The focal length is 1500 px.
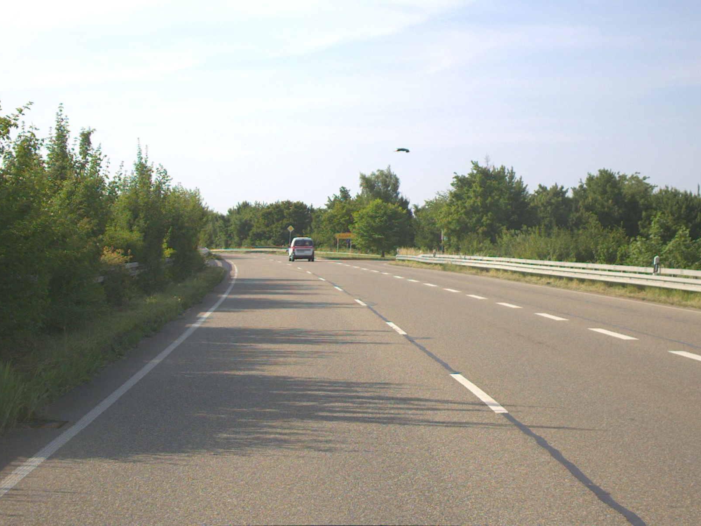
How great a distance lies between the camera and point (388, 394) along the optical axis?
1563cm

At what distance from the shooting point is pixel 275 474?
398 inches

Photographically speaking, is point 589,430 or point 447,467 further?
point 589,430

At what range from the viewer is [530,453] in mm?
11311

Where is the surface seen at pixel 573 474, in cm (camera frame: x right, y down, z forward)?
(153, 144, 1032)

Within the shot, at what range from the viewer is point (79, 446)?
11.5 meters

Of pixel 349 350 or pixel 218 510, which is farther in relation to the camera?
pixel 349 350

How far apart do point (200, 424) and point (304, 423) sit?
3.00 feet

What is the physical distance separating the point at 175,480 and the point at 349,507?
151cm

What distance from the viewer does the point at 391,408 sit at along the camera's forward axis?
14.3 metres

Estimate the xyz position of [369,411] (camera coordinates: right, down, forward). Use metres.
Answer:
(0.18, 1.38, 13.98)

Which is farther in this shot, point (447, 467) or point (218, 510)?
point (447, 467)

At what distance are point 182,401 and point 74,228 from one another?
12.5 ft

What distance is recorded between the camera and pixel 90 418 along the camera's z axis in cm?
1308

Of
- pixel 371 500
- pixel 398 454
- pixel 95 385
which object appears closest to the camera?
pixel 371 500

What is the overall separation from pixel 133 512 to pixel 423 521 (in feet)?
5.57

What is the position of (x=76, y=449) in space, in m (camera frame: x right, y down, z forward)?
(-2.05, 1.38, 11.21)

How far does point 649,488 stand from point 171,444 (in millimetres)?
3792

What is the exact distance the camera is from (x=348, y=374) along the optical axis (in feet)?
58.7

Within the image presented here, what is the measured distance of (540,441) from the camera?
11802 millimetres

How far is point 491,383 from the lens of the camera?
1705 cm

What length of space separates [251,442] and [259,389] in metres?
4.25

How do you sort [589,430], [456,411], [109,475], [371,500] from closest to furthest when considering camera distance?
[371,500]
[109,475]
[589,430]
[456,411]
